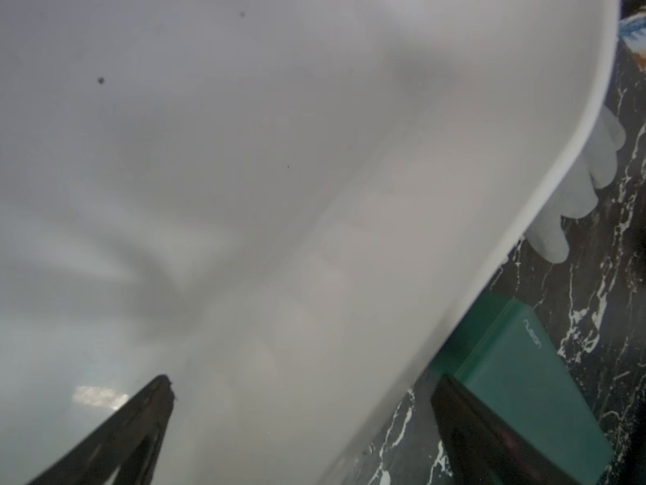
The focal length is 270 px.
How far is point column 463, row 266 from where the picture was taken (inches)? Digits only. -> 3.5
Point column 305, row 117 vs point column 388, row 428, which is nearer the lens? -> point column 305, row 117
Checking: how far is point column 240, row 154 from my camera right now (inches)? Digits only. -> 4.4
